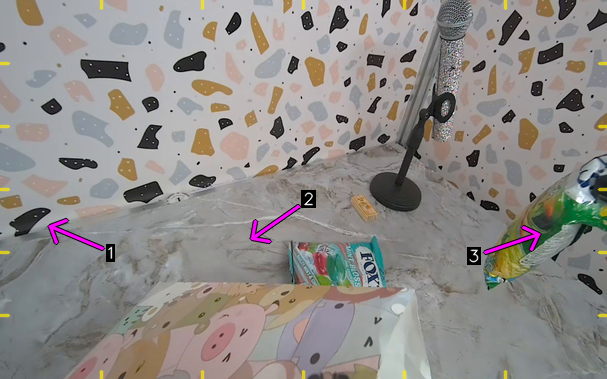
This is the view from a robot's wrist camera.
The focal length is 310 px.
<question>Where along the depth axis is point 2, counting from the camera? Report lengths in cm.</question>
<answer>51.9 centimeters</answer>
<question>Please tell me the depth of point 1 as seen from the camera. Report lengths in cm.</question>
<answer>50.6 centimeters</answer>
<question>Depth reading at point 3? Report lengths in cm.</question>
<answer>23.1 centimeters</answer>
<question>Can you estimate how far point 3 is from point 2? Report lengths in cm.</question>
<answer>40.0 centimeters</answer>
